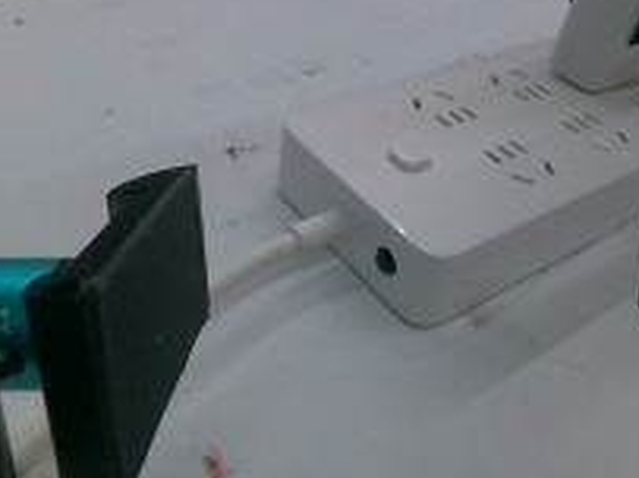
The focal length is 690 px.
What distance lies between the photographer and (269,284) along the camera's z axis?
0.726 feet

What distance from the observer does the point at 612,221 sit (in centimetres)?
24.5

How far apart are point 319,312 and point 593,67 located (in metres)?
0.155

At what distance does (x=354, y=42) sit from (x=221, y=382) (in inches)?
8.85

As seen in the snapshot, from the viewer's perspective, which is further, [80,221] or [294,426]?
[80,221]

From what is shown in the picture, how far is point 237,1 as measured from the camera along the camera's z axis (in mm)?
387

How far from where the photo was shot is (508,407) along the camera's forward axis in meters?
0.191

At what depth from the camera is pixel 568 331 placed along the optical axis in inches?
8.40

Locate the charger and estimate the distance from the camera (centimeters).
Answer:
(612, 23), 25.7 centimeters

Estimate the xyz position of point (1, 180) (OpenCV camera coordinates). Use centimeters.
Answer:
(-11.4, -2.1, 25.3)

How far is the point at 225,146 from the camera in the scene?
0.278m

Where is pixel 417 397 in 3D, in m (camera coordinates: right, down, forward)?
(0.028, 0.044, 0.192)

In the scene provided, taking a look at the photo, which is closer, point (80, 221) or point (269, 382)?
point (269, 382)

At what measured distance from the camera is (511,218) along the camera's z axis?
20.8 centimetres

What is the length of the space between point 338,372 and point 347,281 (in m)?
0.037

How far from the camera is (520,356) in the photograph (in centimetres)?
20.5

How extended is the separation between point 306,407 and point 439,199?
7.5 centimetres
